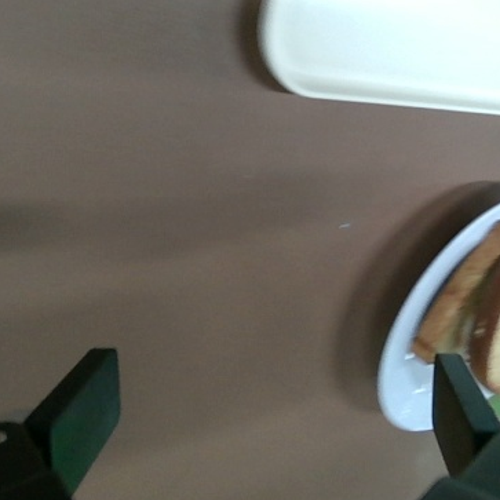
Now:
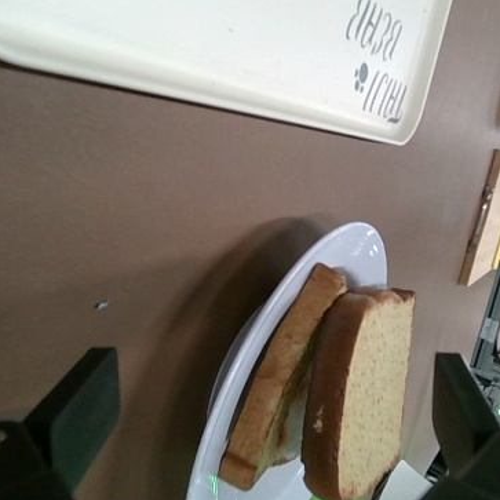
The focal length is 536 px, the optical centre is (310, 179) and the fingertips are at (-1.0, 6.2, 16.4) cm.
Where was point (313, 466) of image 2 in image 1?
[474, 359]
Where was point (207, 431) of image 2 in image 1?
[400, 319]
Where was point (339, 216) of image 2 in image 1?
out of view
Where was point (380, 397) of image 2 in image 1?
out of view
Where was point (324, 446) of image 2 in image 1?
[480, 348]
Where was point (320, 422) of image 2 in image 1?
[481, 331]
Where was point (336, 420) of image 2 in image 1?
[491, 332]
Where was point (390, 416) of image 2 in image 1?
out of view
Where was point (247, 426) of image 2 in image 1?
[431, 323]
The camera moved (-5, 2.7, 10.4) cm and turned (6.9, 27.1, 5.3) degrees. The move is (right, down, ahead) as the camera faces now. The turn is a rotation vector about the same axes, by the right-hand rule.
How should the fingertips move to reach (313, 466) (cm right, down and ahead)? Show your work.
In image 1: (474, 359)
Lens distortion: small
Corrected for the turn = (474, 359) rotated by (-6.9, -27.1, -5.3) degrees = (235, 422)
Parallax in x = 235 - 313 = -78 px
Pixels from centre = 235 - 310 = -75 px
Depth = (focal length · move right - pixels from centre · move ahead) / parallax = (536 · (-5) - (-75) · 10.4) / (-78) = (-2680 - (-780)) / (-78) = -1900 / (-78) = 24.4 cm
Right of the camera = (x - centre x) · depth / focal length = (313 - 310) · 24.4 / 536 = 0.1 cm
Down from the camera = (y - centre y) · depth / focal length = (466 - 179) · 24.4 / 536 = 13.1 cm
From the fingertips = (right, down, depth) - fingertips = (0.1, 13.1, 24.4) - (-1.0, 6.2, 16.4) = (1.1, 6.9, 8.0) cm
Between the fingers? no
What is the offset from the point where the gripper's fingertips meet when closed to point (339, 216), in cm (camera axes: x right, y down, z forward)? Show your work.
In image 1: out of view, so can't triangulate
Estimated depth ≈ 37.9 cm
Right of the camera = (x - centre x) · depth / focal length = (339 - 310) · 37.9 / 536 = 2.1 cm
Down from the camera = (y - centre y) · depth / focal length = (216 - 179) · 37.9 / 536 = 2.6 cm
From the fingertips = (right, down, depth) - fingertips = (2.1, 2.6, 37.9) - (-1.0, 6.2, 16.4) = (3.1, -3.6, 21.5) cm
Between the fingers? no
